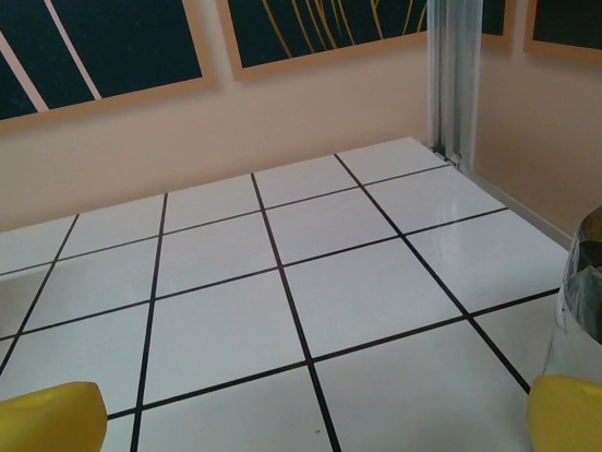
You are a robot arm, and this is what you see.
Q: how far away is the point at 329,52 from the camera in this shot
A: Approximately 47.3 centimetres
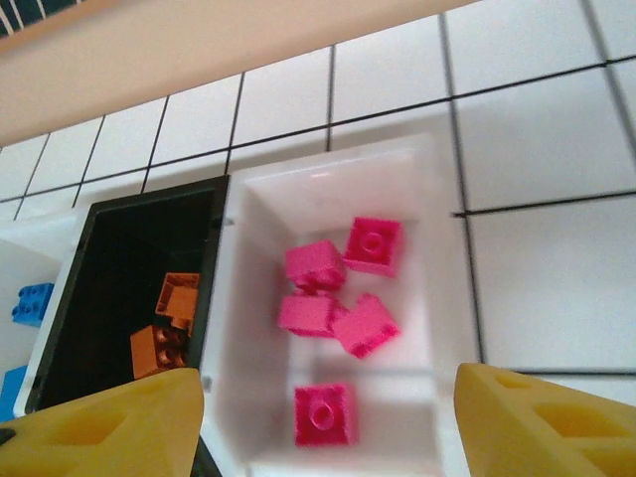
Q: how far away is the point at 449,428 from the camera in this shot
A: Approximately 14.7 centimetres
